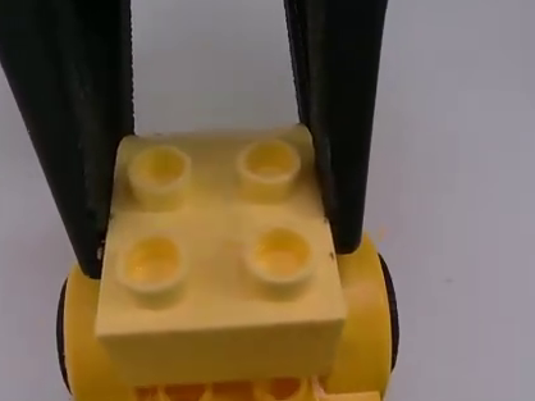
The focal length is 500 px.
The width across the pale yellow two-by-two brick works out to 0.032 m.
